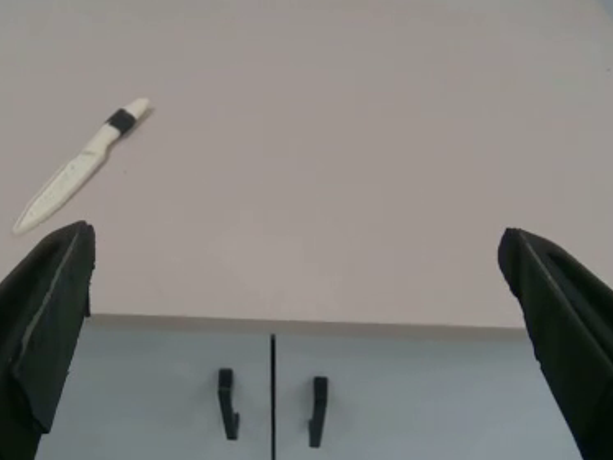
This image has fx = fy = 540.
farther object (the knife at (x=84, y=166) | the spot at (x=607, y=35)): The spot at (x=607, y=35).
viewer distance to the spot at (x=43, y=352): 0.091m.
distance from camera to the spot at (x=221, y=10): 0.749m.
distance the spot at (x=221, y=10) to the knife at (x=84, y=166): 0.373m.
the spot at (x=571, y=71) depth: 0.648m.
est. distance the spot at (x=43, y=352) to the spot at (x=400, y=326): 0.325m.
the spot at (x=400, y=326)/the spot at (x=76, y=211) closer to camera: The spot at (x=400, y=326).
camera range to the spot at (x=470, y=278): 0.419m.
